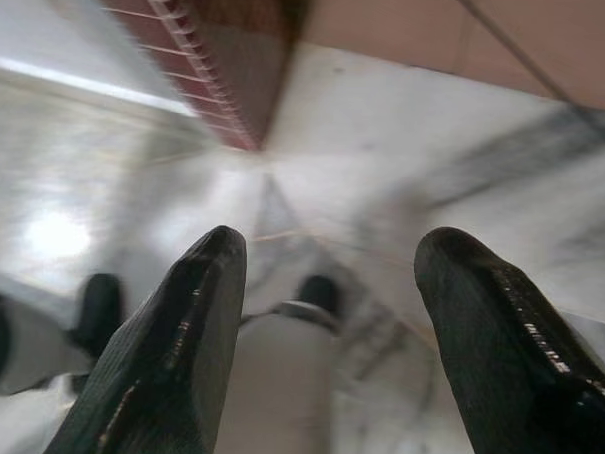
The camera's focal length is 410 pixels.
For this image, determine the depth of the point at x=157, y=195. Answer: 26.8 in
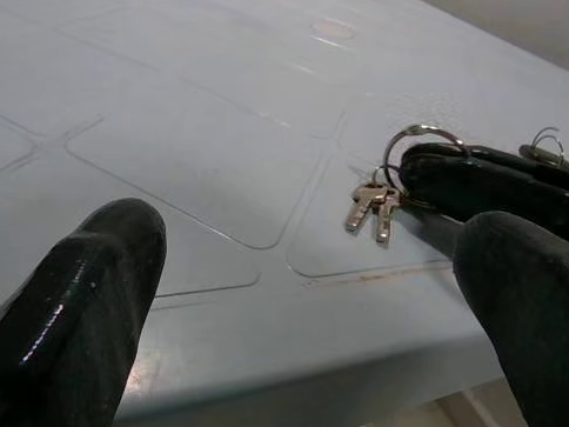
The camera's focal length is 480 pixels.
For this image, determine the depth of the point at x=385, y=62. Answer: 18.1 in
